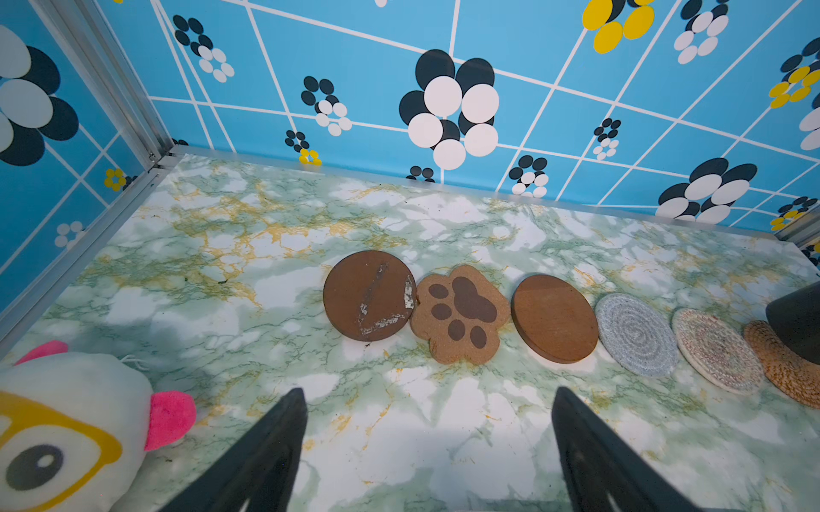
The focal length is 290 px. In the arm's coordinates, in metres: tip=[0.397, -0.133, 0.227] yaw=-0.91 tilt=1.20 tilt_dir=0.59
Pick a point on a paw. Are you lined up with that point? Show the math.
Paw: at (462, 310)
Spot straight below the gripper: (380, 473)
Gap right in the picture ≈ 0.087 m
Gap up in the picture ≈ 0.153 m
Picture right, in the arm's axes = (cos(yaw), sin(yaw)) = (cos(-0.91), sin(-0.91)) = (0.614, -0.790)
Picture up, in the arm's axes = (-sin(yaw), cos(yaw)) = (0.790, 0.614)
Move = gap right × picture right + gap up × picture up = 0.087 × (0.614, -0.790) + 0.153 × (0.790, 0.614) = (0.174, 0.025) m
Goal = tip + move = (0.397, -0.133) + (0.174, 0.025) = (0.571, -0.108) m
Length of the move = √(0.174² + 0.025²) = 0.176 m
Lined up (within 0.02 m)? 0.176 ≥ 0.02, so no
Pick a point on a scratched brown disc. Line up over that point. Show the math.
Scratched brown disc: at (368, 295)
Spot straight below the gripper: (380, 473)
Gap right in the picture ≈ -0.030 m
Gap up in the picture ≈ 0.160 m
Picture right, in the arm's axes = (cos(yaw), sin(yaw)) = (cos(-0.91), sin(-0.91)) = (0.614, -0.790)
Picture up, in the arm's axes = (-sin(yaw), cos(yaw)) = (0.790, 0.614)
Move = gap right × picture right + gap up × picture up = -0.030 × (0.614, -0.790) + 0.160 × (0.790, 0.614) = (0.108, 0.122) m
Goal = tip + move = (0.397, -0.133) + (0.108, 0.122) = (0.505, -0.011) m
Length of the move = √(0.108² + 0.122²) = 0.163 m
Lined up already (within 0.02 m)? 0.163 ≥ 0.02, so no
